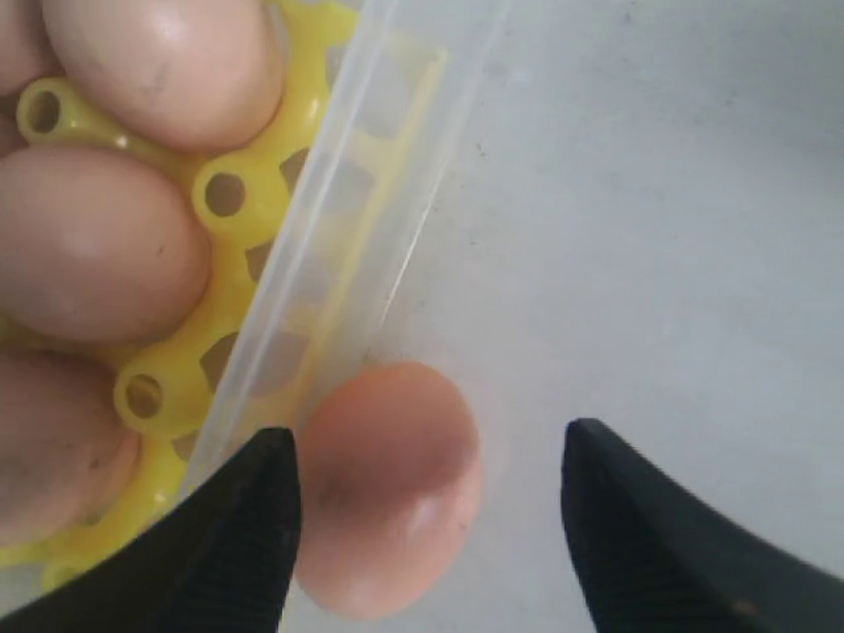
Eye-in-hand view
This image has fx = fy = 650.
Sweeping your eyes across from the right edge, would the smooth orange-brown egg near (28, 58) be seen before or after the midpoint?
after

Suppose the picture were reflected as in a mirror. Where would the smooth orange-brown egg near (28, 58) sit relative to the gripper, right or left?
right

